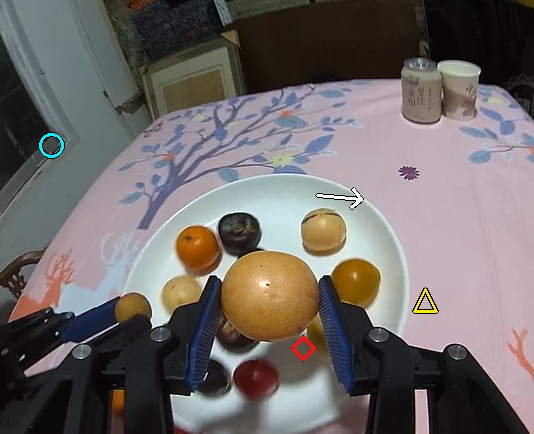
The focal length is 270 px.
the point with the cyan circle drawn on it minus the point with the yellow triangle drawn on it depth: 87.1 centimeters
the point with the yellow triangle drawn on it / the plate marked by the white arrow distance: 10.8 centimeters
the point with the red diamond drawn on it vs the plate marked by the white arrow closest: the point with the red diamond drawn on it
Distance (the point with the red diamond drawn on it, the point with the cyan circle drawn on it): 152.3 centimeters
